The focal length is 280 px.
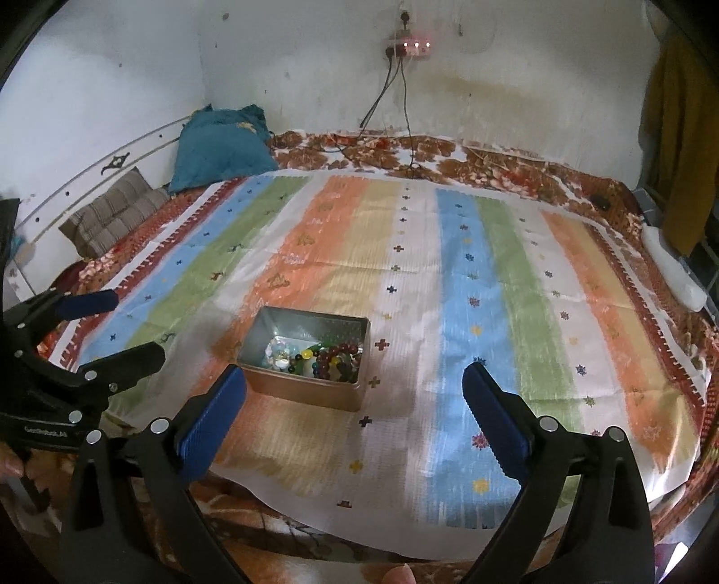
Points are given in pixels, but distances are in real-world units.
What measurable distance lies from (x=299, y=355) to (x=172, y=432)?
28.7cm

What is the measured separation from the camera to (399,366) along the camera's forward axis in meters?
0.346

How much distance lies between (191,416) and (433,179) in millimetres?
882

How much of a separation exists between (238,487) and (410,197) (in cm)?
71.2

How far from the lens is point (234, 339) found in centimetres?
36.8

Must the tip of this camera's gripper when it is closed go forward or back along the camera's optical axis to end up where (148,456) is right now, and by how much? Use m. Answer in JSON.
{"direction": "back", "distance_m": 0.079}

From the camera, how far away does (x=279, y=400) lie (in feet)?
1.025

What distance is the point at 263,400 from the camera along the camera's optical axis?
0.311m

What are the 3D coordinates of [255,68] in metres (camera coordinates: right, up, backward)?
(-0.471, 1.015, -0.872)

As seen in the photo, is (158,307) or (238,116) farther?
(238,116)

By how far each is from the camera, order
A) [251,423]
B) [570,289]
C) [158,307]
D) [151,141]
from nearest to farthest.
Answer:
1. [251,423]
2. [158,307]
3. [570,289]
4. [151,141]

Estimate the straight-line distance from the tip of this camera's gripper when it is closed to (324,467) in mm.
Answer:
192

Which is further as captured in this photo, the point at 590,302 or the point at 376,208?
the point at 376,208

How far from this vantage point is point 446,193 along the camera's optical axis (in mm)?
728

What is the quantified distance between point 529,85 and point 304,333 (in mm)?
1180

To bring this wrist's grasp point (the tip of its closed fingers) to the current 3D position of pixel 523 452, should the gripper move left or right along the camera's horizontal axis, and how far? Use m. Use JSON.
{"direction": "right", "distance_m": 0.047}

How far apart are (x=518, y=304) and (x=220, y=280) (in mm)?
537

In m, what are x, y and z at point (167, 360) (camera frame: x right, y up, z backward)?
(-0.285, -0.100, -0.331)

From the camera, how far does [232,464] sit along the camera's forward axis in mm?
240

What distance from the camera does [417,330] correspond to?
0.390m

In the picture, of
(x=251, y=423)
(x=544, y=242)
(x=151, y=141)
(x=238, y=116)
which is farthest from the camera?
(x=238, y=116)

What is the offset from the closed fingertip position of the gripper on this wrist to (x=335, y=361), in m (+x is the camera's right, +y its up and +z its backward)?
(-0.030, -0.048, -0.205)

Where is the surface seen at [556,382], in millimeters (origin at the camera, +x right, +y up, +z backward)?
(286, -130, -312)

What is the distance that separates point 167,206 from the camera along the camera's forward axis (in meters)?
0.711

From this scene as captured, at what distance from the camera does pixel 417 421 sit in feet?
0.946

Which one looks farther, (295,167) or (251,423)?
(295,167)

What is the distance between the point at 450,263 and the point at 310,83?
3.271ft
